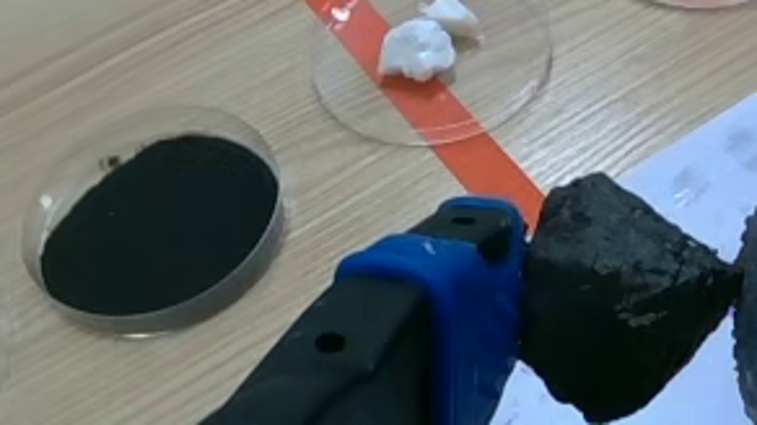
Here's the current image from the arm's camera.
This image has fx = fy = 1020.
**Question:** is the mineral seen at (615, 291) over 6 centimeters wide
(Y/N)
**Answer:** N.

